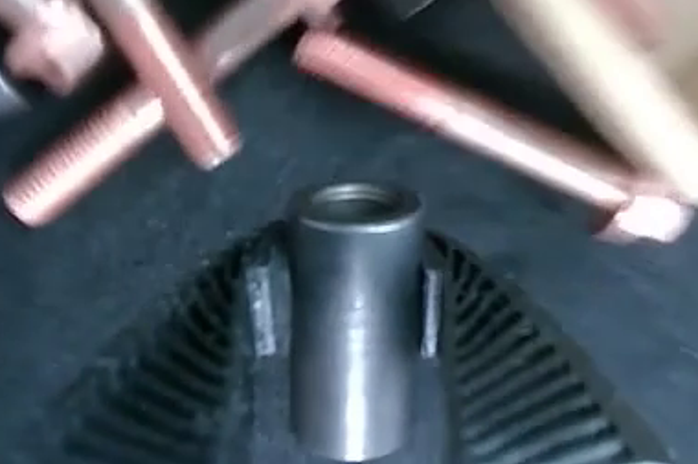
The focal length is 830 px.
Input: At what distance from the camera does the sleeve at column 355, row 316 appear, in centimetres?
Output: The camera is 11.9 cm from the sleeve at column 355, row 316.
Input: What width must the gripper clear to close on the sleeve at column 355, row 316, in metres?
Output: Somewhere near 0.019 m.
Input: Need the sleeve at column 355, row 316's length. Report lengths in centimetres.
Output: That's around 4.1 cm.
